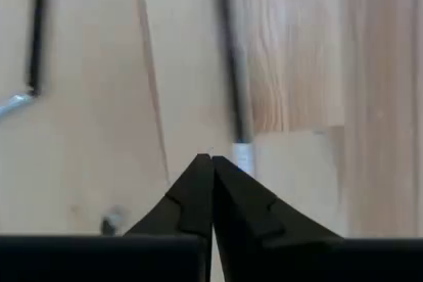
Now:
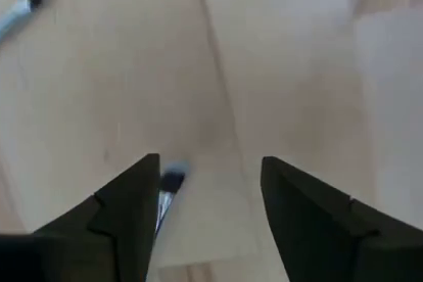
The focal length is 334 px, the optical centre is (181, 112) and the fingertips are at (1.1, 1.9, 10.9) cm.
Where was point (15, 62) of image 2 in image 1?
[10, 134]
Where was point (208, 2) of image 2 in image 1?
[160, 104]
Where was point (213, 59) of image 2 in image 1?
[158, 147]
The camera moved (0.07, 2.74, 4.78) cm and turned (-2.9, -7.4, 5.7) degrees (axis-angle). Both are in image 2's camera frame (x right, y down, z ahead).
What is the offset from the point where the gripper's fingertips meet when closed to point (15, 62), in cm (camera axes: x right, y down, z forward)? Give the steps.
In image 1: (10, 134)
Lens distortion: small
Without the rotation = (10, 134) rotated by (2.9, 7.4, -5.7) degrees = (64, 130)
Parallax in y = 130 − 62 = 68 px
Pixels from centre = 130 − 112 = 18 px
Depth = (focal length × move down − pixels from centre × move ahead) ÷ parallax = (334 × 2.74 − 18 × 4.78) ÷ 68 = (915.16 − 86.04) ÷ 68 = 829.12 ÷ 68 = 12.2 cm
Right of the camera = (x − centre x) × depth ÷ focal length = (15 − 181) × 12.2 ÷ 334 = -6.1 cm
Down from the camera = (y − centre y) × depth ÷ focal length = (62 − 112) × 12.2 ÷ 334 = -1.8 cm
From the fingertips = (right, down, depth) − fingertips = (-6.1, -1.8, 12.2) − (1.1, 1.9, 10.9) = (-7.2, -3.7, 1.3) cm
Between the fingers? no
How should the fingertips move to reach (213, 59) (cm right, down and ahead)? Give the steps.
In image 1: (158, 147)
Lens distortion: small
Without the rotation = (158, 147) rotated by (2.9, 7.4, -5.7) degrees = (204, 130)
Parallax in y = 130 − 59 = 71 px
Pixels from centre = 130 − 112 = 18 px
Depth = (focal length × move down − pixels from centre × move ahead) ÷ parallax = (334 × 2.74 − 18 × 4.78) ÷ 71 = (915.16 − 86.04) ÷ 71 = 829.12 ÷ 71 = 11.7 cm
Right of the camera = (x − centre x) × depth ÷ focal length = (213 − 181) × 11.7 ÷ 334 = 1.1 cm
Down from the camera = (y − centre y) × depth ÷ focal length = (59 − 112) × 11.7 ÷ 334 = -1.9 cm
From the fingertips = (right, down, depth) − fingertips = (1.1, -1.9, 11.7) − (1.1, 1.9, 10.9) = (0.0, -3.8, 0.8) cm
Between the fingers? no
